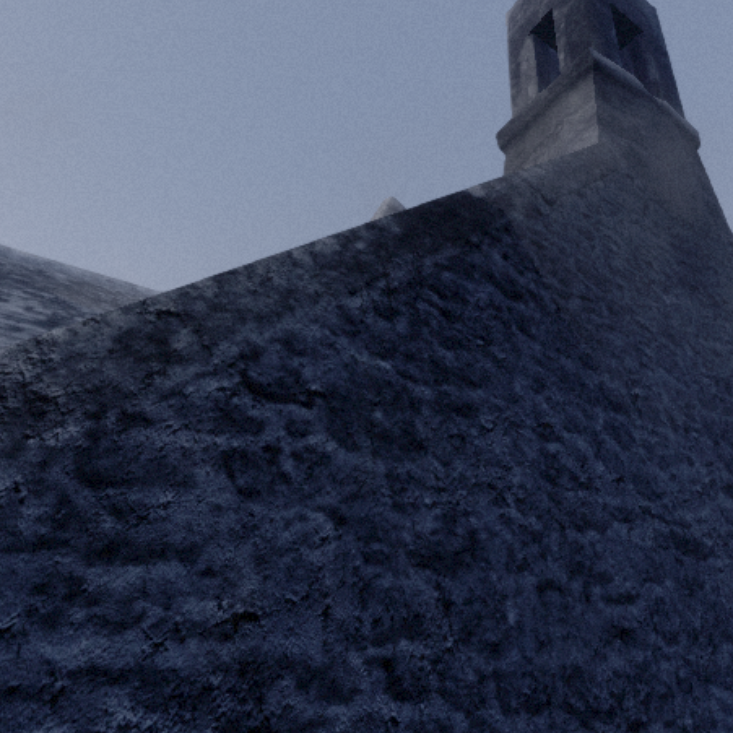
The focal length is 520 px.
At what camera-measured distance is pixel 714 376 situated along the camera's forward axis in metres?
3.89

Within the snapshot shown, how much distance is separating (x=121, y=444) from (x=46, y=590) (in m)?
0.40

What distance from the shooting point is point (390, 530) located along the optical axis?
198 cm

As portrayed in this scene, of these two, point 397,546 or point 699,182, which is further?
point 699,182

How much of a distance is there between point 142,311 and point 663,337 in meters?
3.50

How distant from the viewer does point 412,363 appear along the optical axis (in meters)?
2.30

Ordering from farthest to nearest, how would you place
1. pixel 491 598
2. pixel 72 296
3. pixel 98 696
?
pixel 72 296
pixel 491 598
pixel 98 696

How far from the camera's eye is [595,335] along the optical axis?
3.18m

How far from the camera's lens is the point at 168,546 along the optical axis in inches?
62.4

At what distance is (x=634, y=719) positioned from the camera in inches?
92.0

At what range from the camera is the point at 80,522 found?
149 cm

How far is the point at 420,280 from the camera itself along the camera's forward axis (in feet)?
8.18

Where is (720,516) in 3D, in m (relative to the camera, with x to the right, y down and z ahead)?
(2.37, 0.99, 3.32)

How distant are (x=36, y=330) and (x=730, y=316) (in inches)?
272

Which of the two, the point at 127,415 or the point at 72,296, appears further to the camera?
the point at 72,296

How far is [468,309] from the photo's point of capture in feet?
8.59

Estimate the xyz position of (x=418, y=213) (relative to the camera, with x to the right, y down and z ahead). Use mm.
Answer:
(290, -824, 2754)

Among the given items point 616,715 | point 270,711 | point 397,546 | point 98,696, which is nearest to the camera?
point 98,696

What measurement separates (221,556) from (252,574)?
11 centimetres

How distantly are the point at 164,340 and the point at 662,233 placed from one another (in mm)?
4175

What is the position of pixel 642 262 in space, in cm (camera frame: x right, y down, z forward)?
(217, -82, 389)

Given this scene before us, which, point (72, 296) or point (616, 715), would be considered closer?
point (616, 715)

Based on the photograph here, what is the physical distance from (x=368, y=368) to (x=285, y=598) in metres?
0.91
